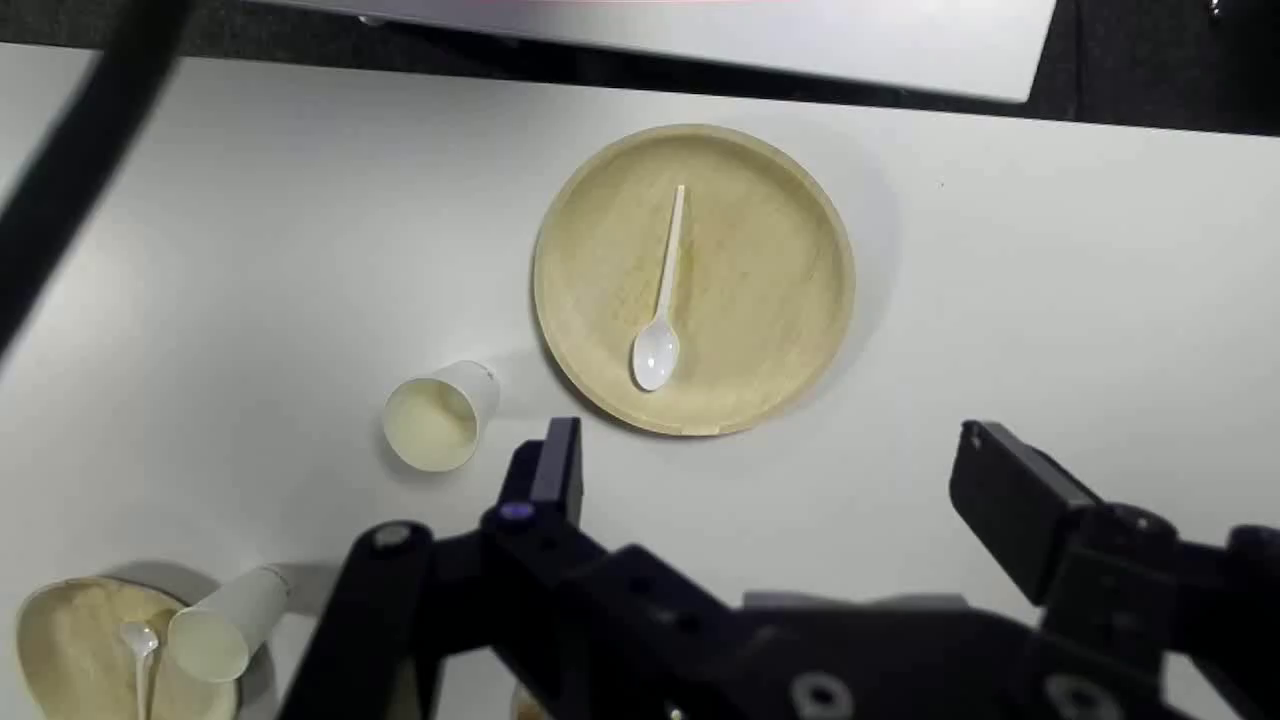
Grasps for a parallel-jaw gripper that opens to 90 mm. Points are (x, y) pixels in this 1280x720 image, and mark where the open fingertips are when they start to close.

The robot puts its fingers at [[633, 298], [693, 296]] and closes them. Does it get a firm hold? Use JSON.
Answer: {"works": true}

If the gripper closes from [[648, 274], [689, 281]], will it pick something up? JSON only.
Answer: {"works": true}

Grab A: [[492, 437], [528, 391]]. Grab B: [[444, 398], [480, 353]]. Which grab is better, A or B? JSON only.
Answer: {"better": "B", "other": "slips"}

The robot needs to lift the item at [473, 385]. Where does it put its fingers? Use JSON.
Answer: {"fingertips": [[443, 363], [497, 414]]}

